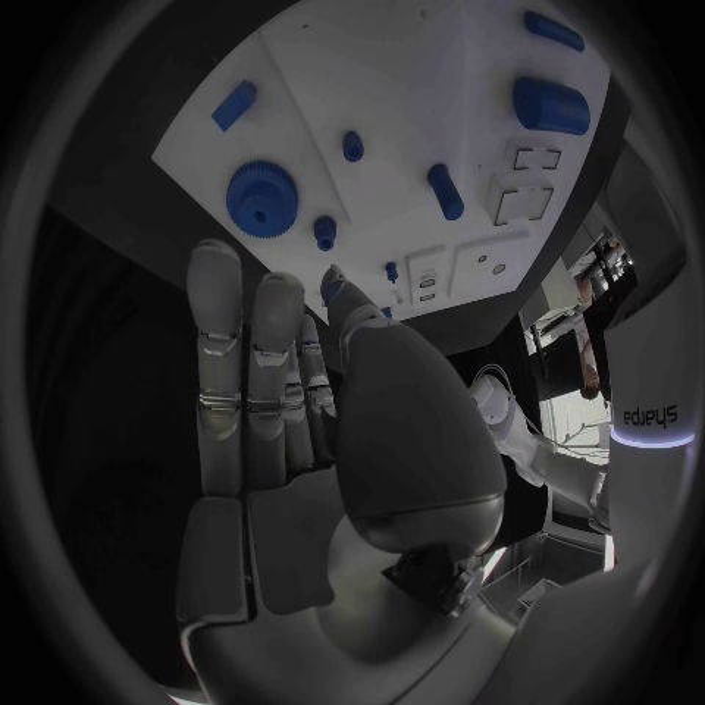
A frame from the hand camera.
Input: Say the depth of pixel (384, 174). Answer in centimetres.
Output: ~12.5 cm
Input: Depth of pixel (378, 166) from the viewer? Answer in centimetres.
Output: ~12.0 cm
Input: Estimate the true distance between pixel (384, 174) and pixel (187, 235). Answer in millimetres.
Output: ~197 mm
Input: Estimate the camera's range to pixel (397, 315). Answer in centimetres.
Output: ~36.7 cm
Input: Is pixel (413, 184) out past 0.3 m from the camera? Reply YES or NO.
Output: NO
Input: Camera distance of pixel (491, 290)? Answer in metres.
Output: ~0.299 m
